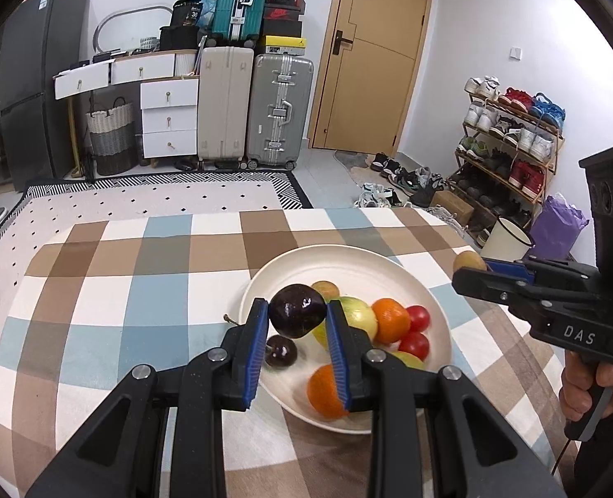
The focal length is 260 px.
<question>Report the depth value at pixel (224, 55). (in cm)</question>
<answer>119 centimetres</answer>
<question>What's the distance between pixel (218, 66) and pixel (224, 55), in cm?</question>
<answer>8 centimetres</answer>
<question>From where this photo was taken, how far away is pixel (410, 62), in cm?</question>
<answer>198 centimetres</answer>
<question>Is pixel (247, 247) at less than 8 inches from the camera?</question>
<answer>No</answer>
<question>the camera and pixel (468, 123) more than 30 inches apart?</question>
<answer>Yes</answer>
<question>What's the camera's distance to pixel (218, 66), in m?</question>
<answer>1.23 metres</answer>
